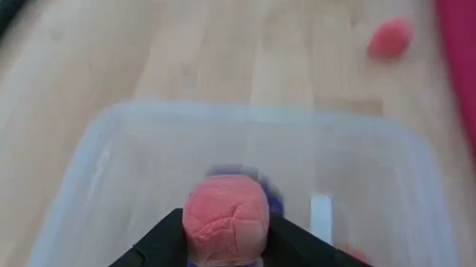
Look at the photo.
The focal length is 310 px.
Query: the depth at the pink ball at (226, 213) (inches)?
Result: 3.4 in
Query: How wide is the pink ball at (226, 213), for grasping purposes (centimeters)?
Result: 2.4 cm
